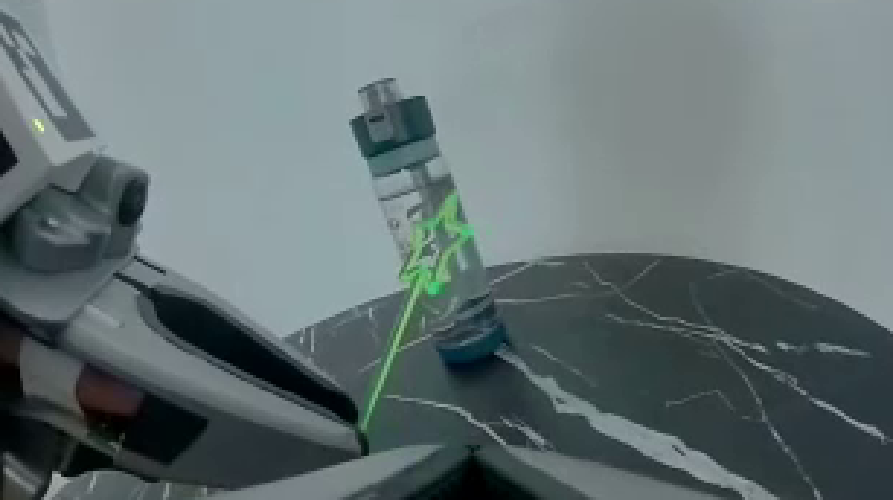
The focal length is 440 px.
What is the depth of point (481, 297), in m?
0.390
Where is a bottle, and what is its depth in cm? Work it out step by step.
Location: (417, 196)
Opposite edges: (382, 84), (471, 360)
Size in the image = sqrt((471 - 382)^2 + (360 - 84)^2) = 290 px
True size ≈ 25.4 cm
Distance from the camera = focal length * true size / size in the image = 440 * 25.4 / 290 = 38.5 cm
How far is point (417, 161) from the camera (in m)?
0.354
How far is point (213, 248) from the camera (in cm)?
104.4
